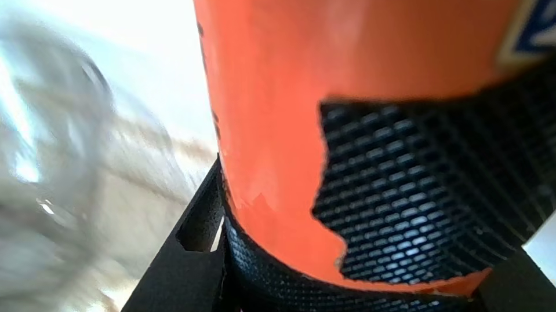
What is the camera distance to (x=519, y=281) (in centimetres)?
7.7

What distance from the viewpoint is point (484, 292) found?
7.5 centimetres

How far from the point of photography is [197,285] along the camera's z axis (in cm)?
7.7

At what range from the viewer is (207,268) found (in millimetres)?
81

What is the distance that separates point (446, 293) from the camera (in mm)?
70

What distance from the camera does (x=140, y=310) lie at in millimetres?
72

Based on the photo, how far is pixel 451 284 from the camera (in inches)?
2.63

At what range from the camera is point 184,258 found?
0.08 m

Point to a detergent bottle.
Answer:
(295, 61)
